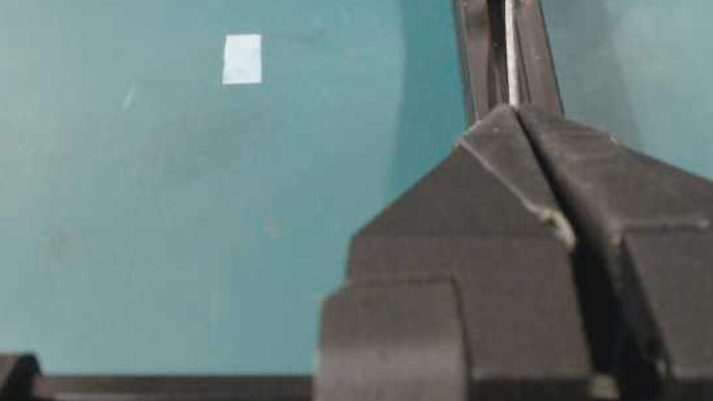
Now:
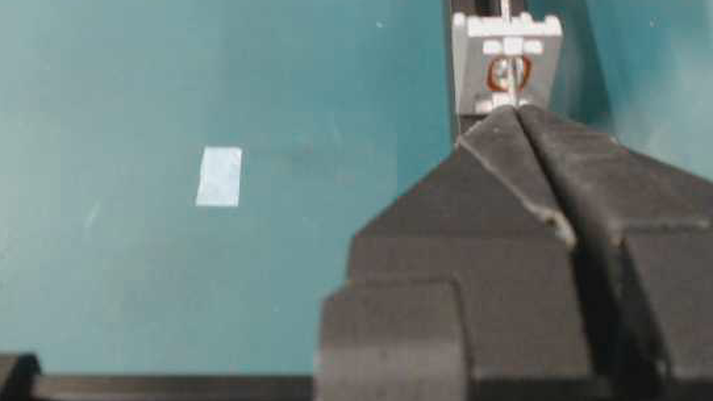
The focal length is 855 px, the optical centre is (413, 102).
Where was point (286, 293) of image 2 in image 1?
[310, 154]
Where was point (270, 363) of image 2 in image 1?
[300, 212]
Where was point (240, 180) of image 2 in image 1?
[261, 62]
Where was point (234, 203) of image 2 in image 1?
[257, 80]
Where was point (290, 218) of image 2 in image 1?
[309, 92]
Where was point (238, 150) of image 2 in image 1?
[258, 36]
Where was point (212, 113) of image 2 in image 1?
[231, 6]
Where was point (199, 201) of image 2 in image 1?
[224, 81]
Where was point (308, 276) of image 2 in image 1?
[329, 139]
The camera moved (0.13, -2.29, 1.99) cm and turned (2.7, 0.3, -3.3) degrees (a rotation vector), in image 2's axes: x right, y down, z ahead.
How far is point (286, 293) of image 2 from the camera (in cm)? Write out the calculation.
Match in image 1: (310, 154)
Lens distortion: small
Corrected for the turn = (310, 154) rotated by (-2.7, -0.3, 3.3) degrees = (301, 188)
Disparity in y = 188 - 293 = -105 px
Pixels from centre = 188 - 102 = 86 px
Depth = (focal length * move down - pixels from centre * move ahead) / disparity = (855 * (-2.29) - 86 * 1.99) / (-105) = (-1957.95 - 171.14) / (-105) = -2129.09 / (-105) = 20.3 cm
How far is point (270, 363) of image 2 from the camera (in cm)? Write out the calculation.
Match in image 1: (300, 212)
Lens distortion: small
Corrected for the turn = (300, 212) rotated by (-2.7, -0.3, 3.3) degrees = (287, 246)
Disparity in y = 246 - 363 = -117 px
Pixels from centre = 246 - 102 = 144 px
Depth = (focal length * move down - pixels from centre * move ahead) / disparity = (855 * (-2.29) - 144 * 1.99) / (-117) = (-1957.95 - 286.56) / (-117) = -2244.51 / (-117) = 19.2 cm
